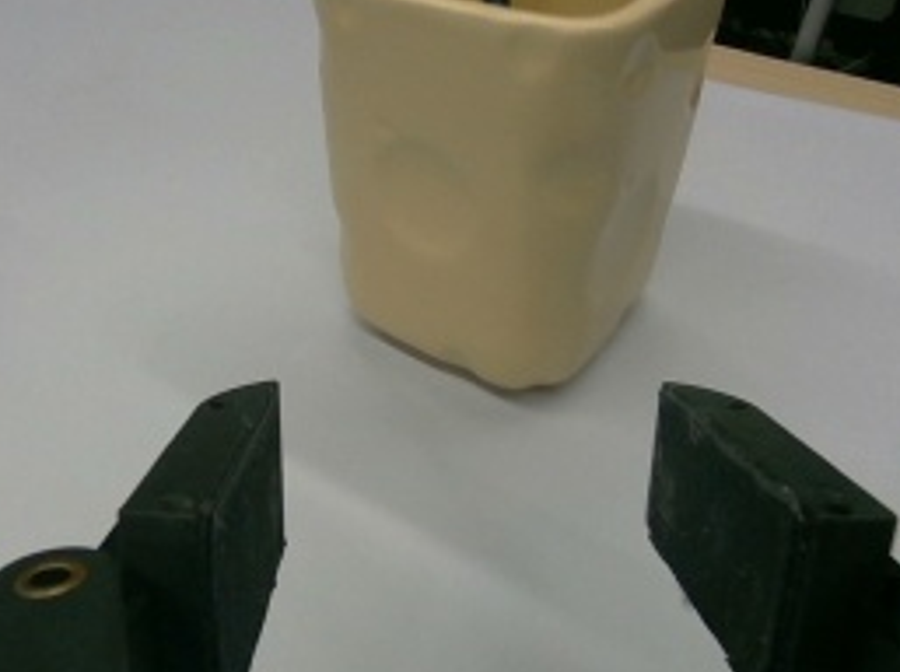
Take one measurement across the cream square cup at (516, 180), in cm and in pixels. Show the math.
Physical span ≈ 9.5 cm
Endpoints: (334, 180), (674, 180)
Span in pixels = 674 - 334 = 340 px
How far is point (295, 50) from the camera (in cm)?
40.7
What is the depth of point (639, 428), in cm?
22.1
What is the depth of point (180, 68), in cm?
39.4
